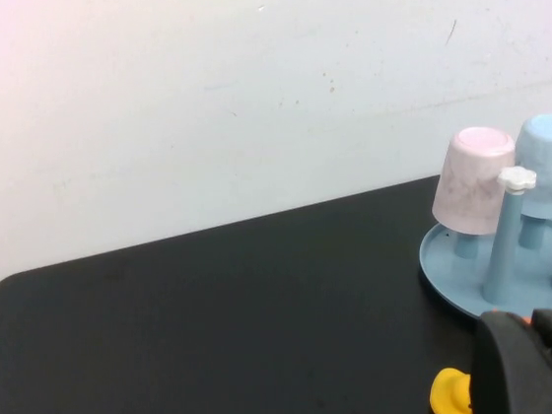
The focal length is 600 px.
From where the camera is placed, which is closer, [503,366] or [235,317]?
[503,366]

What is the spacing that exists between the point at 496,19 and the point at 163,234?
0.47 meters

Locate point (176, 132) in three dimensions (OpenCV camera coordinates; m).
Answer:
(-0.104, -0.079, 0.635)

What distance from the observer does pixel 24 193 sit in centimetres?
61.0

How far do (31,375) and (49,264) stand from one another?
0.16m

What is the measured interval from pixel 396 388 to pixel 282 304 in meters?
0.14

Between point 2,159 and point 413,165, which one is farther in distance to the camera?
point 413,165

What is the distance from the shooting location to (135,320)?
1.899 feet

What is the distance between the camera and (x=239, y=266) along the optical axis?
64.1 cm

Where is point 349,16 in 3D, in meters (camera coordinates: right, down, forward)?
(0.078, -0.203, 0.637)

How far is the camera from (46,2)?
0.53 metres

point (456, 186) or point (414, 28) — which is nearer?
point (456, 186)

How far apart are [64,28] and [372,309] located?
383mm

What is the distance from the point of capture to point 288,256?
25.66 inches

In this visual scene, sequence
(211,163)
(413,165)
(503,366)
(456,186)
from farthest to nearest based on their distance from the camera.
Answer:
1. (413,165)
2. (211,163)
3. (456,186)
4. (503,366)

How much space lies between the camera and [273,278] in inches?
24.52

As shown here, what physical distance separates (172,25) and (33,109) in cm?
15.2

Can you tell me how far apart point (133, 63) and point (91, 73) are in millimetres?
40

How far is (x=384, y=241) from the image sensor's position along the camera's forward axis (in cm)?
67.1

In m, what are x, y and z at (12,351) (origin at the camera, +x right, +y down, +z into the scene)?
(-0.237, 0.130, 0.553)

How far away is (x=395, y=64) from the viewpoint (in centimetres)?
69.3

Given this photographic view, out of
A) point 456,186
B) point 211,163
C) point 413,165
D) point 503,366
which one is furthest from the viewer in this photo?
point 413,165

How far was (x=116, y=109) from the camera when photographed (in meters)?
0.60
